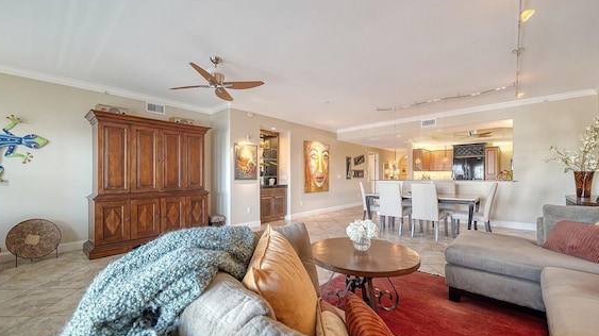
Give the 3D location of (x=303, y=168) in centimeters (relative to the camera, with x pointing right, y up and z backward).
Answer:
(10, -2, -674)

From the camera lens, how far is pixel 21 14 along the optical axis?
2.22 meters

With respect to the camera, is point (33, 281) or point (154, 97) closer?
point (33, 281)

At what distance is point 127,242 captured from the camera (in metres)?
3.58

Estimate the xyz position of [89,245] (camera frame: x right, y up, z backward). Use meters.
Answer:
(-3.00, -1.10, -3.47)

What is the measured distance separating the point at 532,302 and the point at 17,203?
5.76 metres

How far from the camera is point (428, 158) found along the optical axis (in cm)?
945

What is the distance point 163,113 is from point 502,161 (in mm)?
10378

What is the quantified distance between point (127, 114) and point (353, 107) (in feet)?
13.7

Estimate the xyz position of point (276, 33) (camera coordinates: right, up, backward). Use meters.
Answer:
(-0.24, 1.35, -2.55)

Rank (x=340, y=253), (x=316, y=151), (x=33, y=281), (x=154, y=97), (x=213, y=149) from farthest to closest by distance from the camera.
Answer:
(x=316, y=151), (x=213, y=149), (x=154, y=97), (x=33, y=281), (x=340, y=253)

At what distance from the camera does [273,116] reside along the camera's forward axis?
5863 millimetres

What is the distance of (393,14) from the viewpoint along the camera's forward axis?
229 centimetres

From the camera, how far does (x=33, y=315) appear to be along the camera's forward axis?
1996mm

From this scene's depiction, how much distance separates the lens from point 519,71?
356 cm

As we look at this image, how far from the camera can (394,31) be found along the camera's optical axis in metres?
2.55

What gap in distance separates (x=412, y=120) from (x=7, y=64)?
23.4ft

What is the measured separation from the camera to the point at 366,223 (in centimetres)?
206

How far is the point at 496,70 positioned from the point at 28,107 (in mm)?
6441

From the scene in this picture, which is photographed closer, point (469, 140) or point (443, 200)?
point (443, 200)

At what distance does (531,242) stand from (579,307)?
4.16 ft

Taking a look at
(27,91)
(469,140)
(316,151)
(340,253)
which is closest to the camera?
(340,253)

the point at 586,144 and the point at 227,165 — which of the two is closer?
the point at 586,144
